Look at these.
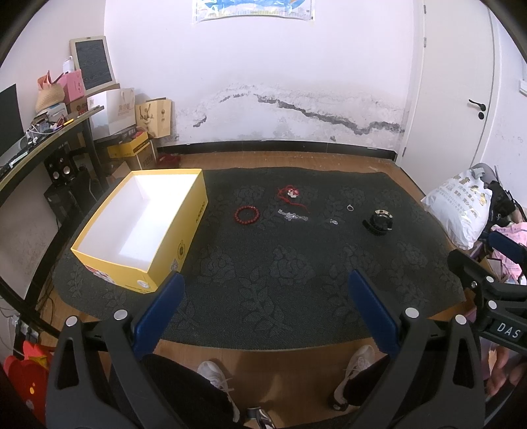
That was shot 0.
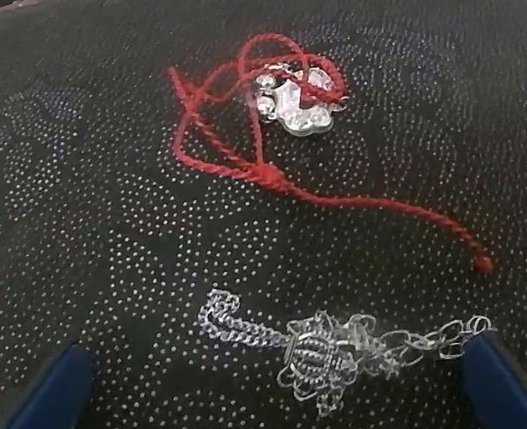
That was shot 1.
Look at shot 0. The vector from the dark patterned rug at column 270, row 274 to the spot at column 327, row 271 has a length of 4.7 inches.
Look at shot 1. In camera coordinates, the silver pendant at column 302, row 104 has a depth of 6.4 inches.
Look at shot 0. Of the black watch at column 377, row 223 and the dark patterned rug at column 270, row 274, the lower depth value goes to the dark patterned rug.
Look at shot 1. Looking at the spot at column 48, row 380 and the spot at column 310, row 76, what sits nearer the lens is the spot at column 48, row 380.
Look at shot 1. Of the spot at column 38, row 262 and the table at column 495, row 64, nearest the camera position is the spot at column 38, row 262.
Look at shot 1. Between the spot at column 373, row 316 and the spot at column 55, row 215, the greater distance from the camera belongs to the spot at column 55, row 215.
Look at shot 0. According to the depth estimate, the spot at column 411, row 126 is 56.5 inches from the camera.
